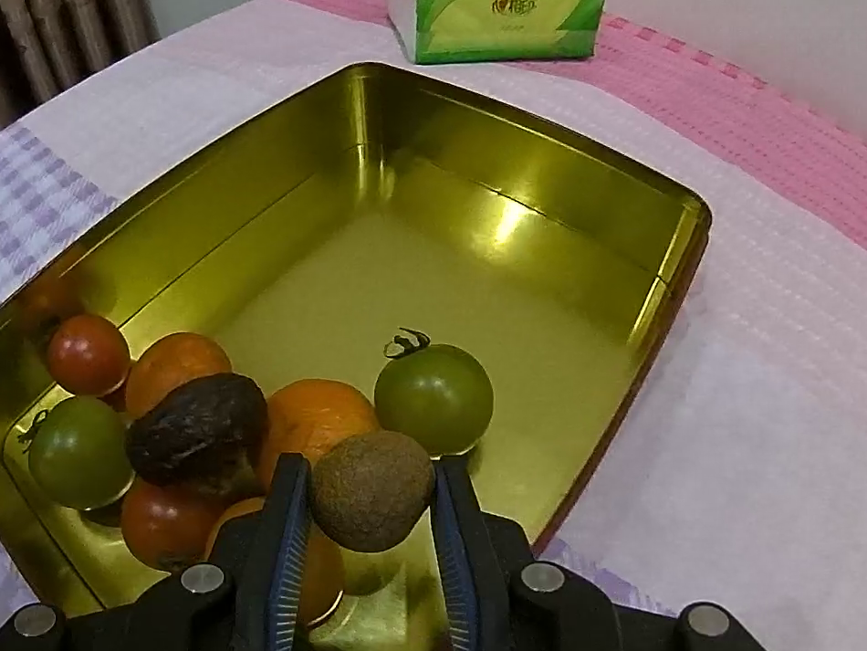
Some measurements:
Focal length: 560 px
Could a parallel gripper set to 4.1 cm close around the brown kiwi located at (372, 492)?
yes
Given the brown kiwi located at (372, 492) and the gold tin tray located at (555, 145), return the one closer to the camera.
the brown kiwi
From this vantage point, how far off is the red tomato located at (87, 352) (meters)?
approximately 0.181 m
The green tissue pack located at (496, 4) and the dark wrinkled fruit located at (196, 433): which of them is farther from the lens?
the green tissue pack
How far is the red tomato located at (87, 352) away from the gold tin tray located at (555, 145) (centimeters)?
approximately 19.5 cm
